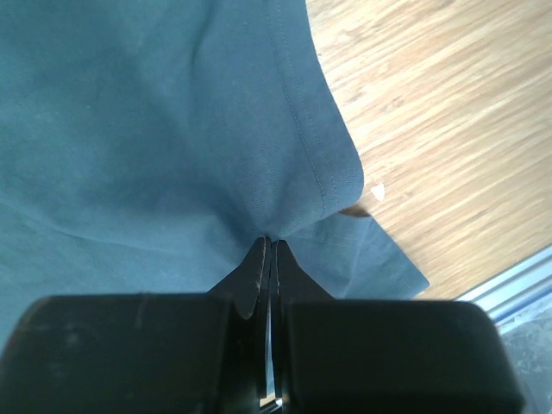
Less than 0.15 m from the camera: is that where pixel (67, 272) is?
no

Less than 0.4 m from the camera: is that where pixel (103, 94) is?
yes

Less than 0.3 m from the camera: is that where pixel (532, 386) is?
no

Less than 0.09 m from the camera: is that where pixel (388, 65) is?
no

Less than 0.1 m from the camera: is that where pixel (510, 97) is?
no

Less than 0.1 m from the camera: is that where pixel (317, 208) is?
no

